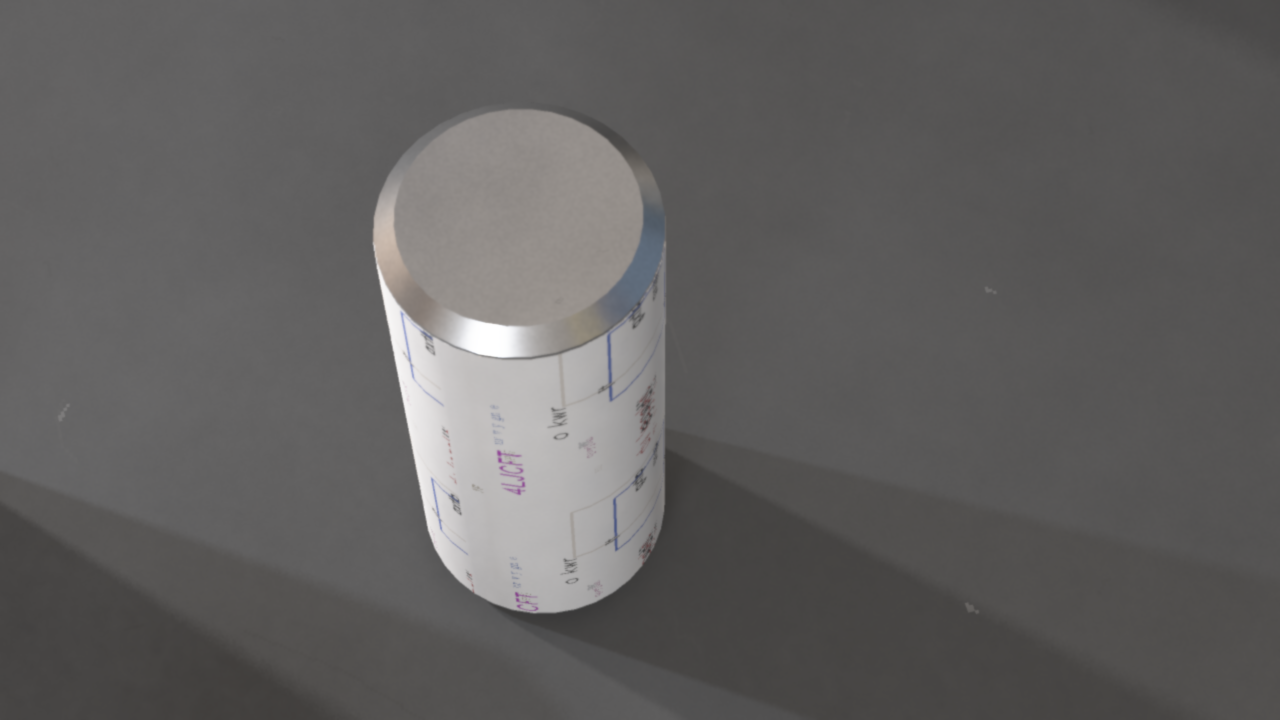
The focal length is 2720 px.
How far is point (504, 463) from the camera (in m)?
0.522
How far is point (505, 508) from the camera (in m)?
0.542
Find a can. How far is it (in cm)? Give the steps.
Location: (530, 349)
Endpoints: (395, 358), (664, 358)
Span in pixels = 664 - 395 = 269 px
Physical span ~ 5.2 cm
Depth = focal length * physical span / span in pixels = 2720 * 5.2 / 269 = 52.6 cm
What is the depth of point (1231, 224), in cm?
64.0
